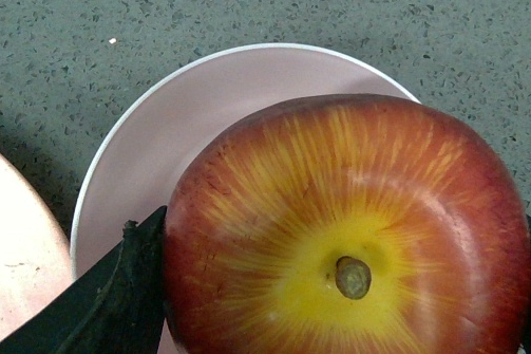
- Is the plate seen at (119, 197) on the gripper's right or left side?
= left
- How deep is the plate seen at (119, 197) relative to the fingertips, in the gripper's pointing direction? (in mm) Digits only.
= 26
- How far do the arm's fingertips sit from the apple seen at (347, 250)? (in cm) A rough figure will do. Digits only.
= 3
